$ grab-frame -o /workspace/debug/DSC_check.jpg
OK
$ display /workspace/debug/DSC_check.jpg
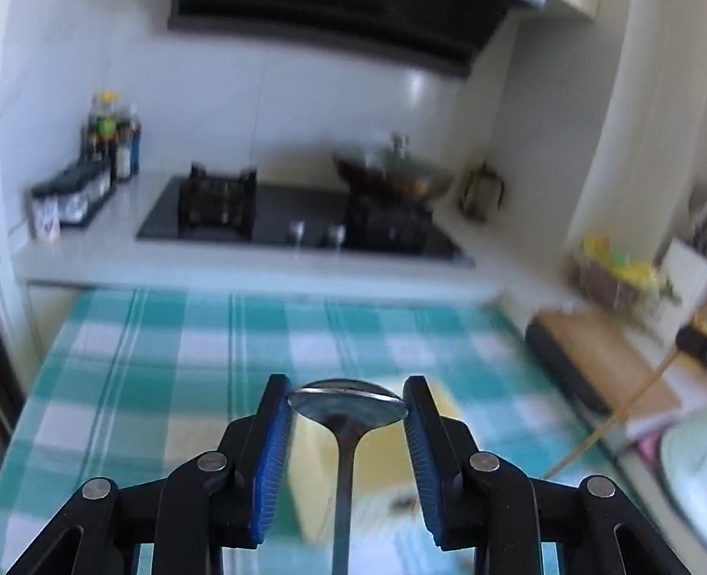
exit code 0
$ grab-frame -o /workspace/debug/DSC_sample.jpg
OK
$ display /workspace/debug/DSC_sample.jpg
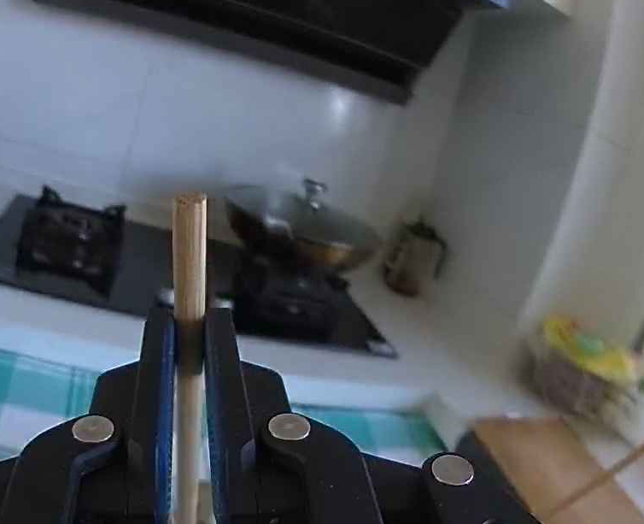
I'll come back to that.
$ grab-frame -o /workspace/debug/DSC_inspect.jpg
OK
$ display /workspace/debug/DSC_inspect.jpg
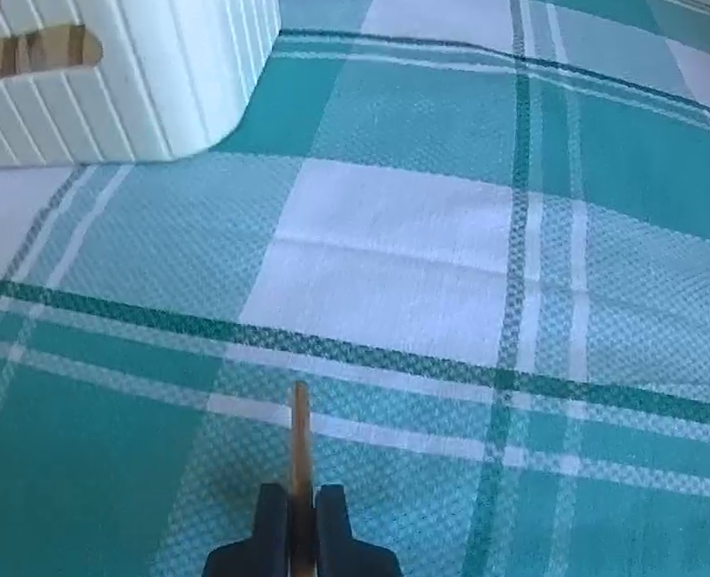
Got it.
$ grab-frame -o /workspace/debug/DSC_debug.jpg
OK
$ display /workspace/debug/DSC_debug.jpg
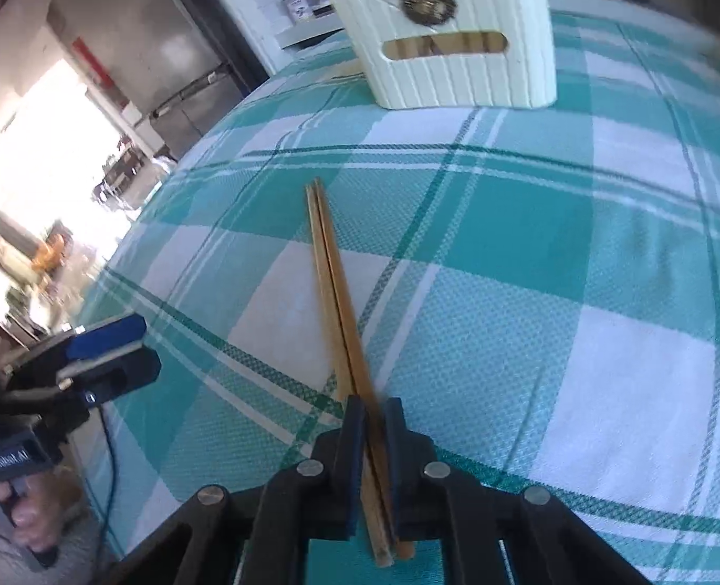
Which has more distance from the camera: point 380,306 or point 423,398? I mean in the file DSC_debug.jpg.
point 380,306

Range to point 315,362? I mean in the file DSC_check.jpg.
~60.6 centimeters

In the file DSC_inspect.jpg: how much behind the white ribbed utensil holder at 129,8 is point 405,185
~4.9 centimeters

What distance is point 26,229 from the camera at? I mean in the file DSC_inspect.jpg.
~18.5 centimeters

